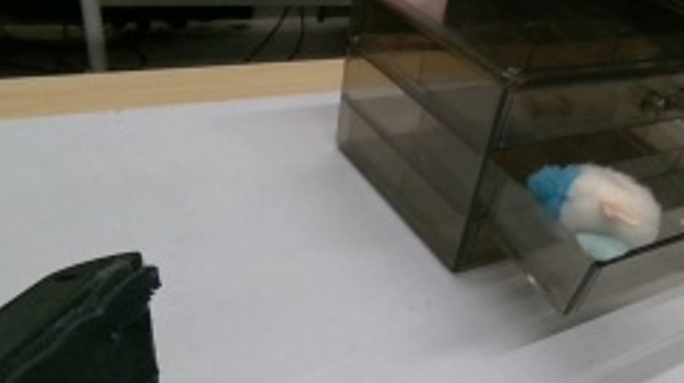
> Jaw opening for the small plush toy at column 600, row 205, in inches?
2 inches
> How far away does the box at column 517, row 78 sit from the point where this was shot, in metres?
0.26 metres
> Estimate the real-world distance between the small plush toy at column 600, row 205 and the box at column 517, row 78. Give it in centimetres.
6 centimetres
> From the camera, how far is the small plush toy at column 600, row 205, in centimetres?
25 centimetres
